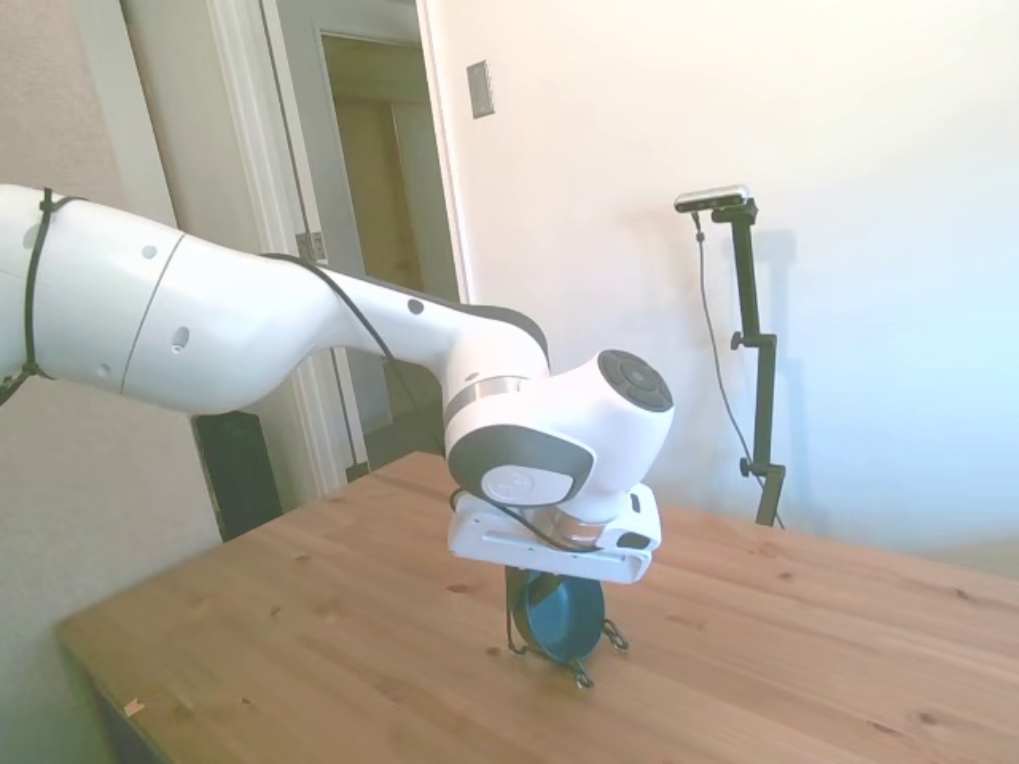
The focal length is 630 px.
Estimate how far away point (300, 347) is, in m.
0.425
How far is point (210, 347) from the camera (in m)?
0.367
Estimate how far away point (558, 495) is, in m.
0.486
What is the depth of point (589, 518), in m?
0.530
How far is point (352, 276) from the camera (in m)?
0.495
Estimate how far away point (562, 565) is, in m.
0.619
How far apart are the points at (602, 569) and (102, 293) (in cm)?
47.9
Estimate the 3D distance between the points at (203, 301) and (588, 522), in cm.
34.0
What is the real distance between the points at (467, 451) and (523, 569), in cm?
22.8
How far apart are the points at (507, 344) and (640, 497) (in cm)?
20.4
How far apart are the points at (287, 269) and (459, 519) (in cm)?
28.1
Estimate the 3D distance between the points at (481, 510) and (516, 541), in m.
0.054
